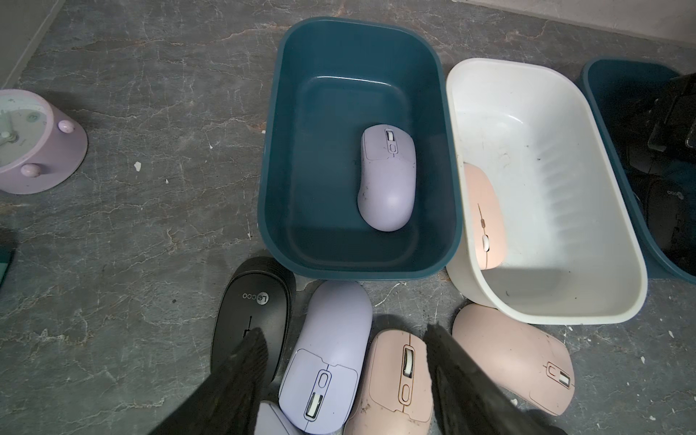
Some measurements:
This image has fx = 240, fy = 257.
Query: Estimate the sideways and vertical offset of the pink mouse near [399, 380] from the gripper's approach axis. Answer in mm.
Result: 40 right; 110 down
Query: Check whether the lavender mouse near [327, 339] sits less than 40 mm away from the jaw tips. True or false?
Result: False
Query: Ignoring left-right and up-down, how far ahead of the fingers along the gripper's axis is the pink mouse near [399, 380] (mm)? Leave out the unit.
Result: 50
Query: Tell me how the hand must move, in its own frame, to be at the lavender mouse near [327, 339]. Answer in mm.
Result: 16 left; 85 down; 65 forward
